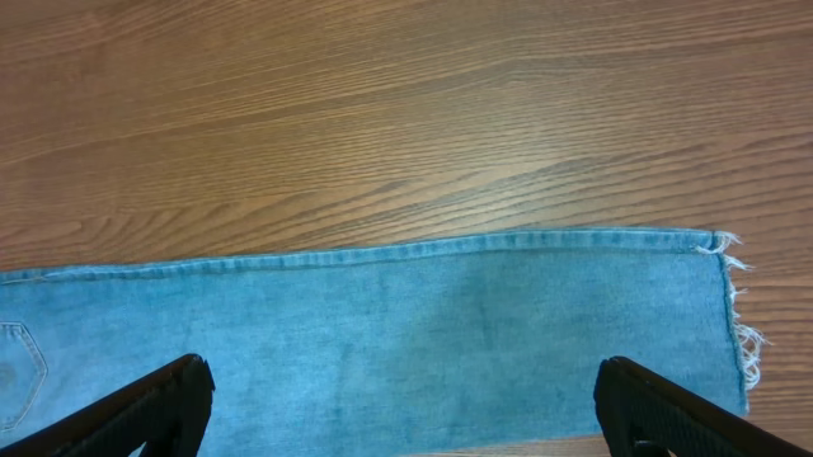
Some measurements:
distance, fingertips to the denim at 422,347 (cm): 29
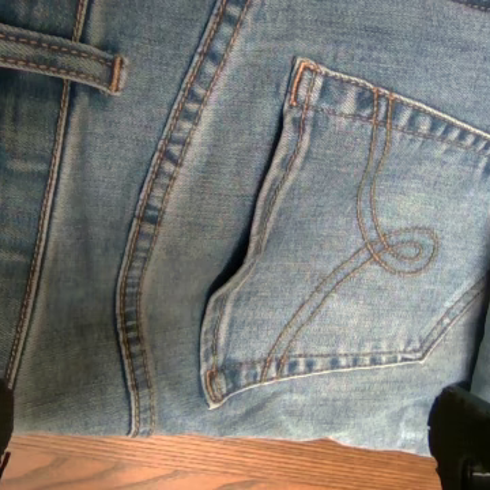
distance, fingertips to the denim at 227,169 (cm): 9
